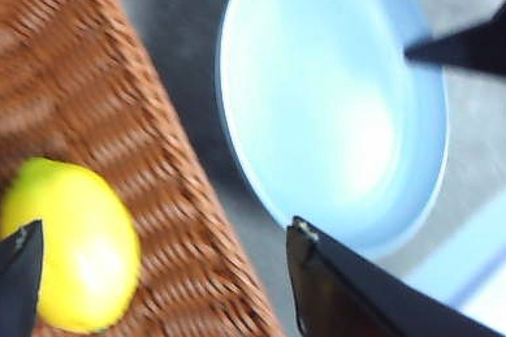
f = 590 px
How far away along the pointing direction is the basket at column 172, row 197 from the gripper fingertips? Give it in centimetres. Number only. 14.9
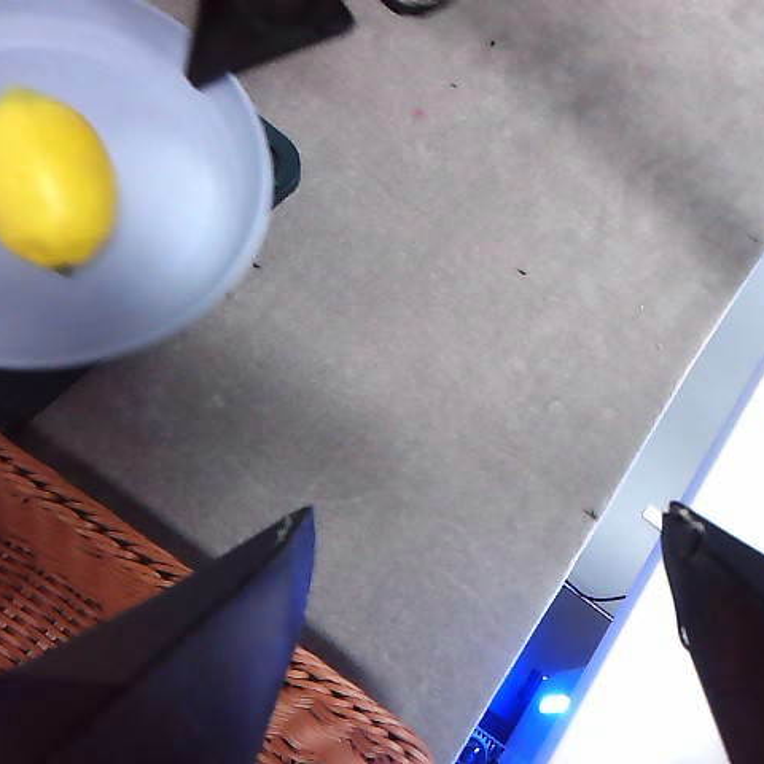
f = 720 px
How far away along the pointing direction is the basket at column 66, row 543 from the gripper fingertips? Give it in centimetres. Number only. 16.2
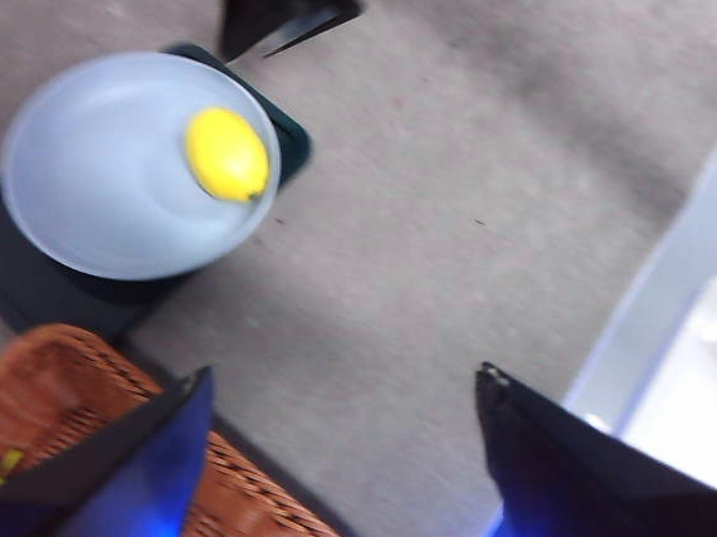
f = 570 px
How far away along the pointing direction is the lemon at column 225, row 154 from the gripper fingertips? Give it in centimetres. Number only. 31.0
